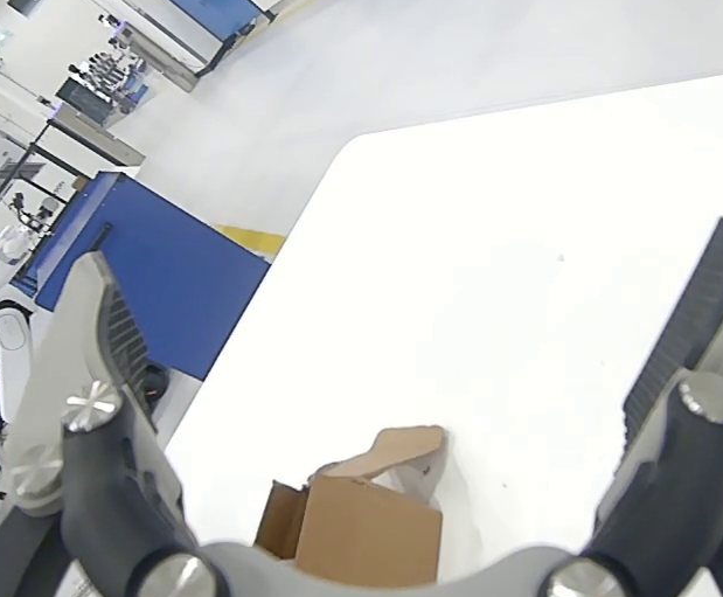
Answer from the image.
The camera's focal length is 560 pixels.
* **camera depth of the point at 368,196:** 30 in
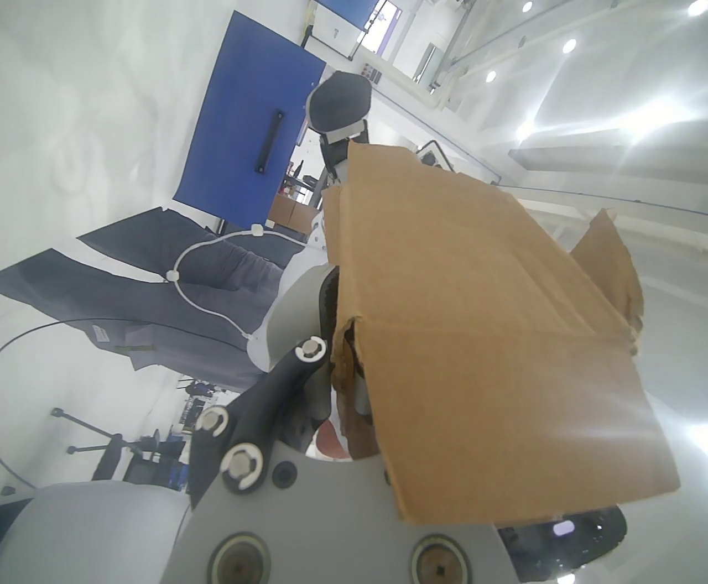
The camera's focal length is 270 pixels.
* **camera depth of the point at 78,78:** 8 in
